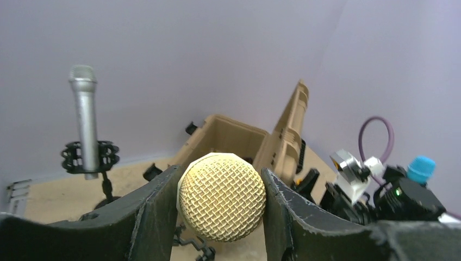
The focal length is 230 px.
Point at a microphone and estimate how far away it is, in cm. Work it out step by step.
Location: (221, 190)
Edges: (177, 197), (265, 197)
Size in the image = 265 − 177 = 88 px
Actual size ≈ 4.3 cm
Distance = focal length × actual size ÷ size in the image = 230 × 4.3 ÷ 88 = 11.2 cm
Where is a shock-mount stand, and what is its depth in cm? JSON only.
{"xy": [72, 165], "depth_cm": 46.3}
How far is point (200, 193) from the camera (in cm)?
10.9
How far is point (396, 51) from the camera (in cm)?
77.1
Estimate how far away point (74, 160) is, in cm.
47.4
